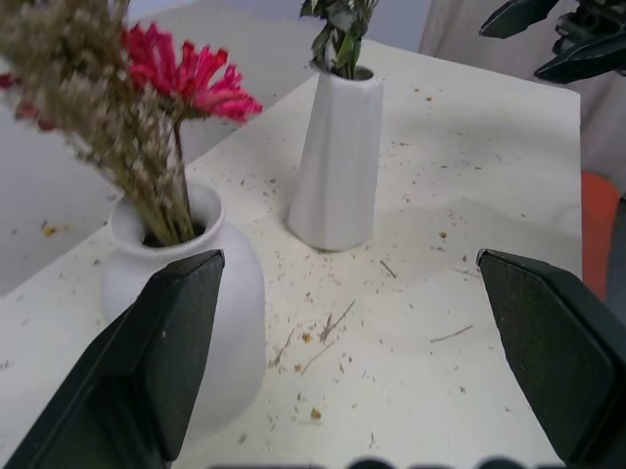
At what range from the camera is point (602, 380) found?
6.1cm

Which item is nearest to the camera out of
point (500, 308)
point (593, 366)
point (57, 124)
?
point (593, 366)

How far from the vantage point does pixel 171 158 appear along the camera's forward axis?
15.2 centimetres

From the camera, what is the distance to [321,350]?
26.4cm

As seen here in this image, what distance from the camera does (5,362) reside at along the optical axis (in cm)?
24.0

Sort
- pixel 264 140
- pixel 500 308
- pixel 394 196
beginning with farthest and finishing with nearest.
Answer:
pixel 264 140 → pixel 394 196 → pixel 500 308

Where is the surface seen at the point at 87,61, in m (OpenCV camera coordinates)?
(-0.069, -0.053, 0.116)

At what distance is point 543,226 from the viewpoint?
0.377 metres

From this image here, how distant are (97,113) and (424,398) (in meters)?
0.235

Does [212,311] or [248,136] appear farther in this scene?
[248,136]

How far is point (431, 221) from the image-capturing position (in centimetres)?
36.8

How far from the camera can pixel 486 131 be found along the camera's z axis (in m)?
0.509

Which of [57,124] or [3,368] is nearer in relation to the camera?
[57,124]

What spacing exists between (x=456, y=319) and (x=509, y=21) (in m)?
0.224

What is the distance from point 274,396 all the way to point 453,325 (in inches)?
5.52

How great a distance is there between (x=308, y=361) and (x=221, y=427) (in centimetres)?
6.7

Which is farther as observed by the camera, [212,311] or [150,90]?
[150,90]

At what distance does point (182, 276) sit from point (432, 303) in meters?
0.254

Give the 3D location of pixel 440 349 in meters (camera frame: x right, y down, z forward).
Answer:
(0.090, 0.081, 0.271)

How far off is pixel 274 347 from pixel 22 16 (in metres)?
0.216

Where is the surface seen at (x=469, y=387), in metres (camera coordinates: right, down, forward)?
(0.103, 0.101, 0.252)

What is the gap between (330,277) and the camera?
31.1 cm

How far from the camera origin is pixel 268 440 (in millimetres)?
221
